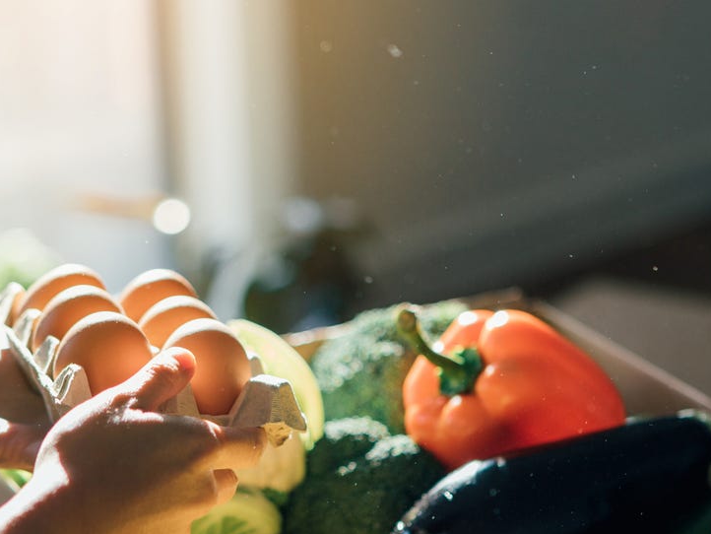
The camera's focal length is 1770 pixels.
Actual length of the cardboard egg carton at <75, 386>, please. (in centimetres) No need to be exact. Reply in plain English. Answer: The span of the cardboard egg carton at <75, 386> along its longest direction is 14cm.
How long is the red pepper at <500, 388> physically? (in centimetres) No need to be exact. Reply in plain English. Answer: Physically, the red pepper at <500, 388> is about 12cm in length.
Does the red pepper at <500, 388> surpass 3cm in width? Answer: yes
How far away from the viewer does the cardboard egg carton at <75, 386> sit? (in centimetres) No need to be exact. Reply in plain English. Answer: The picture puts the cardboard egg carton at <75, 386> at a depth of 78cm.
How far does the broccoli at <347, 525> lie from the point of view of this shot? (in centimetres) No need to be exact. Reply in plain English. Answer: Seen from the camera, the broccoli at <347, 525> lies at a depth of 92cm.
